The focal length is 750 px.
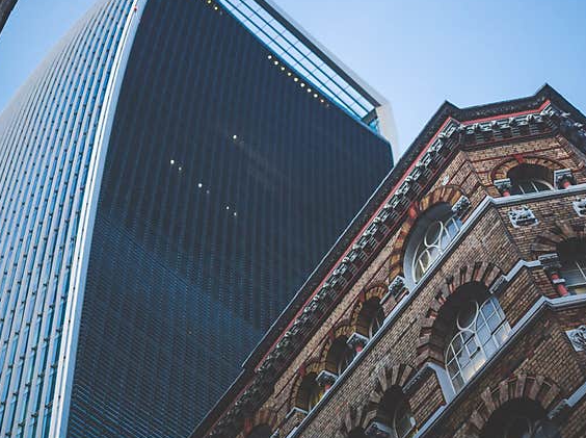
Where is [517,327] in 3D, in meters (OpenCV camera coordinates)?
(5.24, 2.51, 17.60)

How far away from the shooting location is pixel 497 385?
691 inches

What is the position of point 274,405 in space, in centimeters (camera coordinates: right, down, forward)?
(-67, 679, 2747)

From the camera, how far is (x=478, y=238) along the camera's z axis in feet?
67.6

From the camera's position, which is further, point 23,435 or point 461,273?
point 23,435

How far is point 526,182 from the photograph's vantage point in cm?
2236

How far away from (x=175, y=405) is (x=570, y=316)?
61062 mm

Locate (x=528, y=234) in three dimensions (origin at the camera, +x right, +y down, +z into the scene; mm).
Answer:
(6109, 399, 19516)

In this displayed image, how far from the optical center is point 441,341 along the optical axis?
2068cm

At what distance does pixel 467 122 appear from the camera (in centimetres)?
2433

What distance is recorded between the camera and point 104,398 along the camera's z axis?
66801 mm

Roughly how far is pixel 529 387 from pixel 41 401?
56054mm

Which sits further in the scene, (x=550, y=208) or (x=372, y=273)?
(x=372, y=273)

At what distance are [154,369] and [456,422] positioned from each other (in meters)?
61.2

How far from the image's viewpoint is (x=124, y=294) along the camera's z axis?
78.6 meters

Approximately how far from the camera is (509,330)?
1828 cm

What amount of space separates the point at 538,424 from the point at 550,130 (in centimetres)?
1035

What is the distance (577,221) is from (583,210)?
1.60 feet

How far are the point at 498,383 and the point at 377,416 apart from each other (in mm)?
4864

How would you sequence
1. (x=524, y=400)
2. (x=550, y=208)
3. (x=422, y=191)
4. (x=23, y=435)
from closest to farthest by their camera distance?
(x=524, y=400), (x=550, y=208), (x=422, y=191), (x=23, y=435)

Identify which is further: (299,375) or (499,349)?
(299,375)

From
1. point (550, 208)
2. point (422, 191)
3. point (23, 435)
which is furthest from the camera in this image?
point (23, 435)

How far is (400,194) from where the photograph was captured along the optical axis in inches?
983
